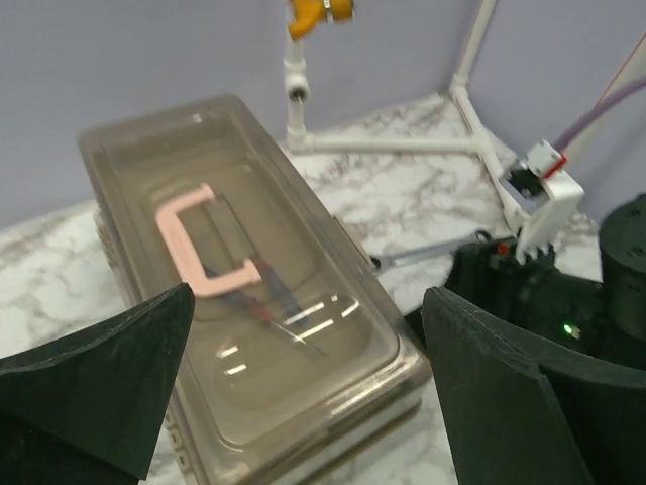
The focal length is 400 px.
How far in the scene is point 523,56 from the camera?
28.49 inches

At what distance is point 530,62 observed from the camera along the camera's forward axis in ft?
2.350

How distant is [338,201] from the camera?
2.216ft

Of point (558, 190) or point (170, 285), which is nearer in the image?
point (558, 190)

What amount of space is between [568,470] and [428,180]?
691 mm

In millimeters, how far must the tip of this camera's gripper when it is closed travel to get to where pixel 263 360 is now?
174

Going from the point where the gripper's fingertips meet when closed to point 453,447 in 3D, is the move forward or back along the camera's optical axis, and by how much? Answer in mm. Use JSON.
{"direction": "back", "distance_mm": 33}

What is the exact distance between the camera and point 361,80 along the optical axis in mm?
742

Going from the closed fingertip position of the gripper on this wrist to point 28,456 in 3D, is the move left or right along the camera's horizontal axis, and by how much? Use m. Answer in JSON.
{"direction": "left", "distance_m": 0.045}

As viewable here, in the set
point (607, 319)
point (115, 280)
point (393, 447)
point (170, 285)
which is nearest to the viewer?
point (607, 319)

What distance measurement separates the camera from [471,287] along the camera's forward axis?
28.4 cm

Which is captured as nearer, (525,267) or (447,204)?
(525,267)

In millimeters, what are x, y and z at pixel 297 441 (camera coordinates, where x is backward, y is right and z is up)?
(-276, -20, -136)

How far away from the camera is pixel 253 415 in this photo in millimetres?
282

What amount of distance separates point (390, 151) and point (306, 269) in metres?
0.472

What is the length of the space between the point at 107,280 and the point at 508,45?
31.77 inches

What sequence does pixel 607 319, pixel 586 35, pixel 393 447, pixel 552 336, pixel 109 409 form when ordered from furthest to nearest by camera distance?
pixel 586 35 → pixel 393 447 → pixel 552 336 → pixel 607 319 → pixel 109 409

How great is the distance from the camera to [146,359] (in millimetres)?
111

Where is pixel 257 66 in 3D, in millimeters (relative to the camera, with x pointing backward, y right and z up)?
(-614, -106, 282)

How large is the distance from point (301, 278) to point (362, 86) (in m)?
0.535

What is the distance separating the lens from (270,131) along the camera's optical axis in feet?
2.379

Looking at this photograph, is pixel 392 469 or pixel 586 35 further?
pixel 586 35

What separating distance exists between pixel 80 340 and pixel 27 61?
0.518 metres

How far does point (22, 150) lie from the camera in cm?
52.2

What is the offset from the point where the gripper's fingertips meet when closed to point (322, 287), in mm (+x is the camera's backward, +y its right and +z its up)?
(-197, 4, -16)

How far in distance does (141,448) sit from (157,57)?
0.547 m

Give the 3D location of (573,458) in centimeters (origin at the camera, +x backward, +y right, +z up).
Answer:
(-6.4, 4.1, -3.5)
